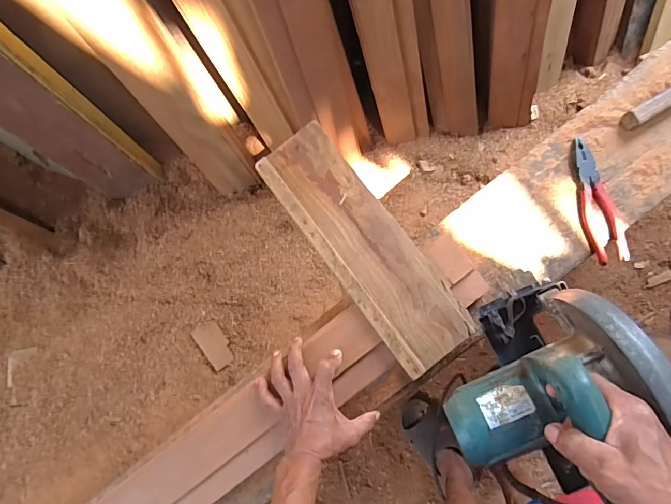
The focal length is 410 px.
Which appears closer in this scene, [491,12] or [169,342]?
[491,12]

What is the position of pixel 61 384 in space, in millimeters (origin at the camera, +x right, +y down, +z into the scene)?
(-524, 255, 840)

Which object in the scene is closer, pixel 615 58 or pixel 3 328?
pixel 3 328

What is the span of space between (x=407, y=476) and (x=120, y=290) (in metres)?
0.89

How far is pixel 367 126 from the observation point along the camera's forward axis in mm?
966

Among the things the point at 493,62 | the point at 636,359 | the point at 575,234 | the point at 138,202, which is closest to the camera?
the point at 636,359

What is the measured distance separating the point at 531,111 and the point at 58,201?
113.3cm

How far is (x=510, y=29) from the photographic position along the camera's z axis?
0.76 meters

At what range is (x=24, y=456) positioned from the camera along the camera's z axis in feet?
2.58

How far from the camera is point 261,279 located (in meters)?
0.92

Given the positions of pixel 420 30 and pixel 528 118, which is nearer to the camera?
pixel 420 30

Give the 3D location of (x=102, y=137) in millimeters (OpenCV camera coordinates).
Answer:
(-458, -227, 856)

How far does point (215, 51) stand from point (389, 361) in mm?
566

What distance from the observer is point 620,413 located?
1.095ft

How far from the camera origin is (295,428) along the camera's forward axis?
54.6cm

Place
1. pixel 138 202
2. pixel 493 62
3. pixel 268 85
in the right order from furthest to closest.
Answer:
1. pixel 138 202
2. pixel 493 62
3. pixel 268 85

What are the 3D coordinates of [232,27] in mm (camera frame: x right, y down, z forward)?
(-158, -349, 656)

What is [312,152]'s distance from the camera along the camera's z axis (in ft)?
2.09

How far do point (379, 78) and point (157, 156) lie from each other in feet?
1.72

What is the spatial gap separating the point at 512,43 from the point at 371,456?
109.9cm

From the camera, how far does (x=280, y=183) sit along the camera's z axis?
638mm

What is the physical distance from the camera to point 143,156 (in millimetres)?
924

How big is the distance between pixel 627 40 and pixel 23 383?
1.55 metres
